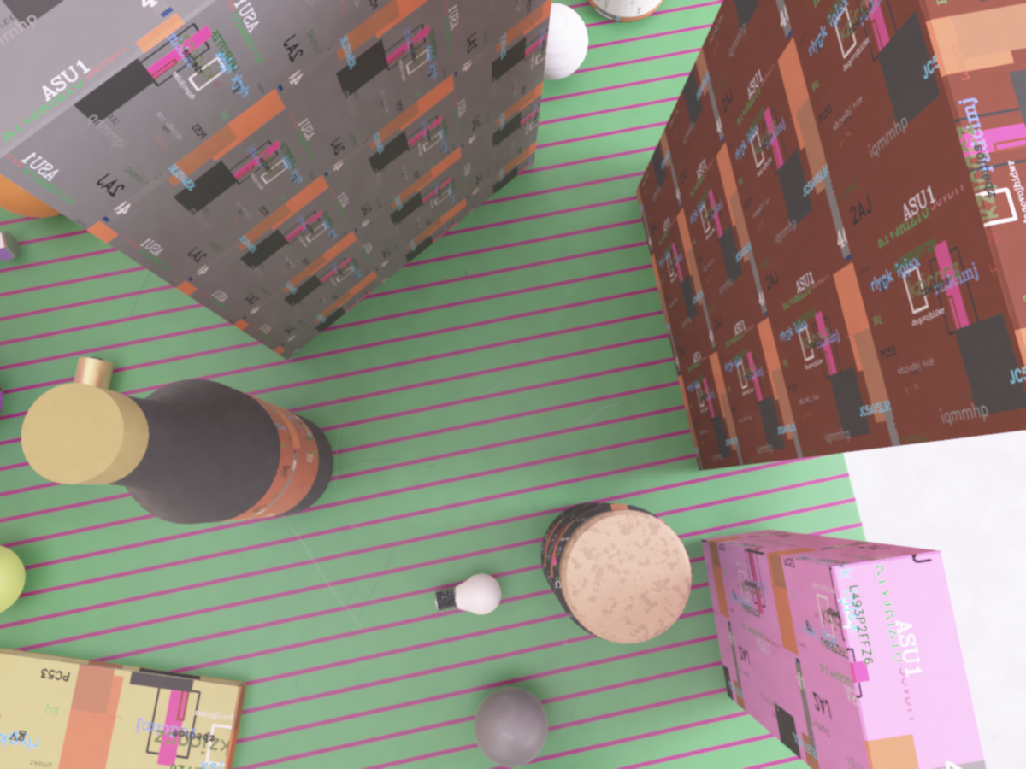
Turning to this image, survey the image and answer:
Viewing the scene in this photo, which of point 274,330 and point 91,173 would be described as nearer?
point 91,173

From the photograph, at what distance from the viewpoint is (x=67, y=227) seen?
48.0 cm

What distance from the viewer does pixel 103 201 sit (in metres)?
0.235

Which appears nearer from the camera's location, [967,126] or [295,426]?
[967,126]

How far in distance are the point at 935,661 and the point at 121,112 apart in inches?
12.26

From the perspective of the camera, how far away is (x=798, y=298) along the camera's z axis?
285 millimetres

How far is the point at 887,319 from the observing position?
227 mm

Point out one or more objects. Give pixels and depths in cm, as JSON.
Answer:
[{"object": "ball", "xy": [510, 726], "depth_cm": 40.8}, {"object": "bulb", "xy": [471, 595], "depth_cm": 43.4}]

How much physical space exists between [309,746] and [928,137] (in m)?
0.420

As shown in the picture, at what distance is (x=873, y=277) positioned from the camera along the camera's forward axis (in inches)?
9.09

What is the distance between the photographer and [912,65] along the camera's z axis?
19.4 centimetres

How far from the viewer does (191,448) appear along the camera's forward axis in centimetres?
28.5

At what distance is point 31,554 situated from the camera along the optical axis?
0.453 meters

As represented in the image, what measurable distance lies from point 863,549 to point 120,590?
15.41 inches

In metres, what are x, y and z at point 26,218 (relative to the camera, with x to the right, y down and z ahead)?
(-0.295, -0.101, 0.480)

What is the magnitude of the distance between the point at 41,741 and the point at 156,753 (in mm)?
63

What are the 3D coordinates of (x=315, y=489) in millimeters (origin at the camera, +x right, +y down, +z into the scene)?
(-109, 58, 435)

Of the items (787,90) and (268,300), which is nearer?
(787,90)
